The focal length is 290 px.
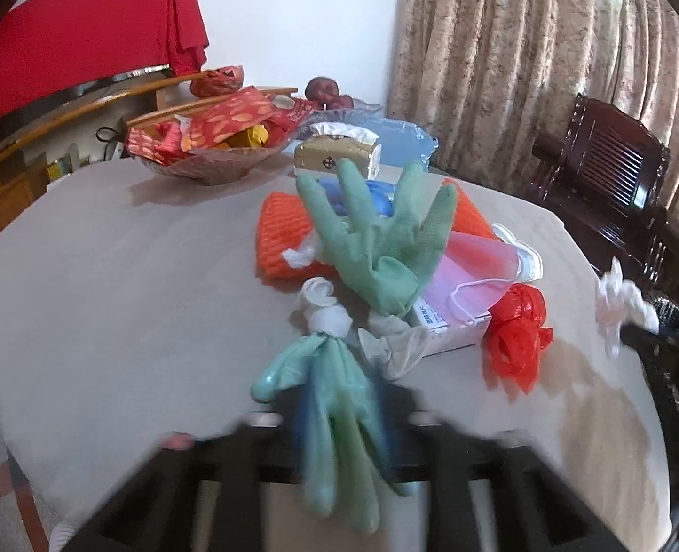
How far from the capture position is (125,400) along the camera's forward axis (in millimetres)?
144

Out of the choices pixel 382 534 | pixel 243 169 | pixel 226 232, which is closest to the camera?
pixel 382 534

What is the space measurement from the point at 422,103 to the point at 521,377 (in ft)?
7.65

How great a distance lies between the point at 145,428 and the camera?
0.13m

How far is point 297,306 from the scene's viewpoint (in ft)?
0.74

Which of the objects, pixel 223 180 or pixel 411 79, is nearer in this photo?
pixel 223 180

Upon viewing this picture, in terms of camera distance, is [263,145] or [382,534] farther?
[263,145]

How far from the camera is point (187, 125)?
1.207 ft

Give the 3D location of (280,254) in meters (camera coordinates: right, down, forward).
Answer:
(-0.047, -0.017, 0.229)

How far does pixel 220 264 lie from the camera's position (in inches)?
10.22

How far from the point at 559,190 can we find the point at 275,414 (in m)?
1.66

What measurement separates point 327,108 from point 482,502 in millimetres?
697

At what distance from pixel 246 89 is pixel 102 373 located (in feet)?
1.62

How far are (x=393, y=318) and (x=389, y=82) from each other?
2.67 meters

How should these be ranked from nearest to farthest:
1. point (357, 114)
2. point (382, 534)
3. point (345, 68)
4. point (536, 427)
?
point (382, 534) → point (536, 427) → point (357, 114) → point (345, 68)

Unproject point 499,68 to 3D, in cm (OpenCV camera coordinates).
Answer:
(107.9, -144.6, 136.7)

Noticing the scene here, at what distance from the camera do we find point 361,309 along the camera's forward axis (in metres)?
0.22

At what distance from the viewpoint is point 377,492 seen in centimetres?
12.4

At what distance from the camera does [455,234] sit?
0.742 feet

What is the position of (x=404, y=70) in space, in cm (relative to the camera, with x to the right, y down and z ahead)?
(53.0, -172.9, 192.8)

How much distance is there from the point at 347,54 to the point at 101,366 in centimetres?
235.1

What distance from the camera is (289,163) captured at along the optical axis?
0.47 m

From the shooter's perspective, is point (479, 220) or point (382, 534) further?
point (479, 220)
